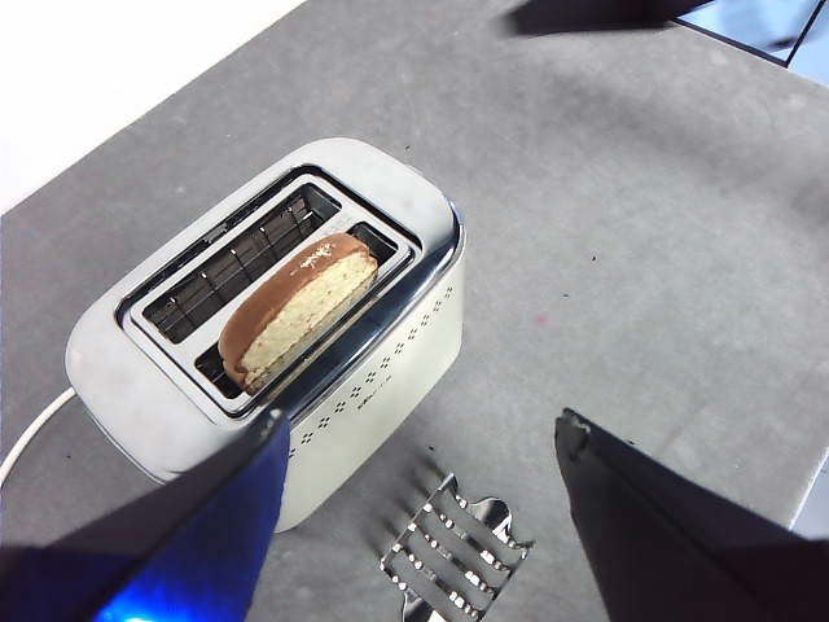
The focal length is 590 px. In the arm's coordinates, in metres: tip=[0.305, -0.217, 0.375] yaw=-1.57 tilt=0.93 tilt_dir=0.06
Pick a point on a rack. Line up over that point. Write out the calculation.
Rack: pixel (456, 551)
Spot straight below the gripper: (462, 614)
Gap right in the picture ≈ -0.003 m
Gap up in the picture ≈ 0.043 m
Picture right, in the arm's axes = (cos(yaw), sin(yaw)) = (cos(-1.57), sin(-1.57)) = (0.001, -1.000)
Picture up, in the arm's axes = (-sin(yaw), cos(yaw)) = (1.000, 0.001)
Move = gap right * picture right + gap up * picture up = -0.003 * (0.001, -1.000) + 0.043 * (1.000, 0.001) = (0.043, 0.003) m
Goal = tip + move = (0.305, -0.217) + (0.043, 0.003) = (0.348, -0.214) m
Length of the move = sqrt(0.043^2 + 0.003^2) = 0.043 m
Lined up to begin with (within 0.02 m)? 0.043 >= 0.02, so no
